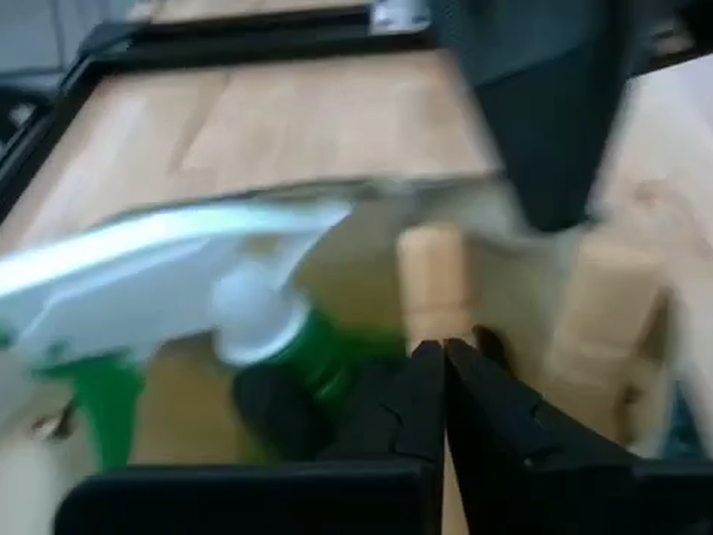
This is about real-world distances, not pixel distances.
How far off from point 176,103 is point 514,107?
1.366 feet

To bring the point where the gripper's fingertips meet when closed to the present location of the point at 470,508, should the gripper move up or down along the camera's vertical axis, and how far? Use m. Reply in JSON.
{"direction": "down", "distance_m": 0.022}

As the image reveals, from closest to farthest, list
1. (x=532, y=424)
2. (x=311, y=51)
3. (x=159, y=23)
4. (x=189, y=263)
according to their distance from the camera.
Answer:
(x=532, y=424), (x=189, y=263), (x=311, y=51), (x=159, y=23)

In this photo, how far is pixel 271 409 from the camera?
0.385ft

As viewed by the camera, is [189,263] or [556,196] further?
[189,263]

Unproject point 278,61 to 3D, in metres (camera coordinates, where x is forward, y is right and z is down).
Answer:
(0.475, -0.075, -0.200)

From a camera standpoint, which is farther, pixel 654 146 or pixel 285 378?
pixel 654 146

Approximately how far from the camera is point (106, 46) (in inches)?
19.81

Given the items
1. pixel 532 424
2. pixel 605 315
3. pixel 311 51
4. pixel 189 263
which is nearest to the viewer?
pixel 532 424

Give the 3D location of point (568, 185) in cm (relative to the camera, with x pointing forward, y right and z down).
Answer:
(9.7, 4.4, -1.7)

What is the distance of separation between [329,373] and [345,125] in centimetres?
30.4

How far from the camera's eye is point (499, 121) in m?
0.106

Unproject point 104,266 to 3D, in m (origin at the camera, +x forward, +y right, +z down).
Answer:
(0.118, -0.059, 0.000)

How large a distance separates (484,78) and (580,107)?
0.023 meters

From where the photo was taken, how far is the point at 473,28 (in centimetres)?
10.8

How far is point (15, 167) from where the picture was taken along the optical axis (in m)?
0.394

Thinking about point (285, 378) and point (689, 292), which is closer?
point (285, 378)

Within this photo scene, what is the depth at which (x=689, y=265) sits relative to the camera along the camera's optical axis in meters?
0.267

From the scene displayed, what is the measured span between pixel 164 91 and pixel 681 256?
0.450m

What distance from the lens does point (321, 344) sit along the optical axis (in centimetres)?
13.1

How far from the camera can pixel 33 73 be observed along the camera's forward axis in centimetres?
242.2

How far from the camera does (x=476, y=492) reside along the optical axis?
0.076 meters

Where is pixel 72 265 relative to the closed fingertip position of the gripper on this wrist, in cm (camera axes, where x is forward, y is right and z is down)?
(1.0, -8.5, -2.1)

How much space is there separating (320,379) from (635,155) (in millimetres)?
312

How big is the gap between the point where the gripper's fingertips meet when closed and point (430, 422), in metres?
0.042

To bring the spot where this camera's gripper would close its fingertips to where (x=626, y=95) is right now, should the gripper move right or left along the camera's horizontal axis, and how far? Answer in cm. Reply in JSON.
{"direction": "right", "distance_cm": 4.3}
